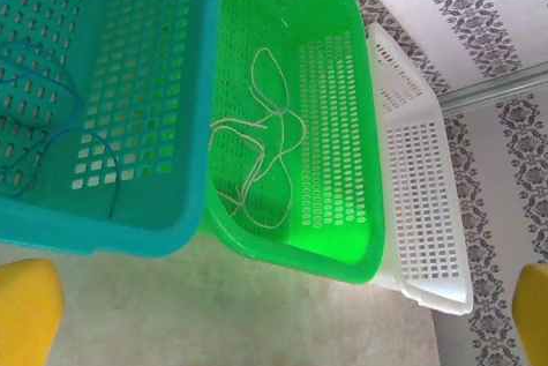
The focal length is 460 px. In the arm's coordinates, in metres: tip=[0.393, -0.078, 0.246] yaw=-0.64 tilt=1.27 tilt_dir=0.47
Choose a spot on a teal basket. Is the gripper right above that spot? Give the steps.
Teal basket: pixel (154, 69)
Spot straight below the gripper: left of the picture
Error right in the picture ≈ 0.063 m
Error up in the picture ≈ 0.168 m
Picture right, in the arm's axes = (cos(yaw), sin(yaw)) = (cos(-0.64), sin(-0.64)) = (0.802, -0.597)
Picture up, in the arm's axes = (-sin(yaw), cos(yaw)) = (0.597, 0.802)
Move = error right × picture right + error up × picture up = 0.063 × (0.802, -0.597) + 0.168 × (0.597, 0.802) = (0.151, 0.097) m
New position = tip + move = (0.393, -0.078) + (0.151, 0.097) = (0.544, 0.019) m
Distance to move = √(0.151² + 0.097²) = 0.179 m
Lined up (within 0.02 m)? 0.179 ≥ 0.02, so no
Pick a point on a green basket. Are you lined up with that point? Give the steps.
Green basket: pixel (325, 128)
Spot straight below the gripper: left of the picture
Error right in the picture ≈ 0.318 m
Error up in the picture ≈ 0.256 m
Picture right, in the arm's axes = (cos(yaw), sin(yaw)) = (cos(-0.64), sin(-0.64)) = (0.802, -0.597)
Picture up, in the arm's axes = (-sin(yaw), cos(yaw)) = (0.597, 0.802)
Move = error right × picture right + error up × picture up = 0.318 × (0.802, -0.597) + 0.256 × (0.597, 0.802) = (0.408, 0.015) m
New position = tip + move = (0.393, -0.078) + (0.408, 0.015) = (0.801, -0.063) m
Distance to move = √(0.408² + 0.015²) = 0.408 m
Lined up (within 0.02 m)? 0.408 ≥ 0.02, so no
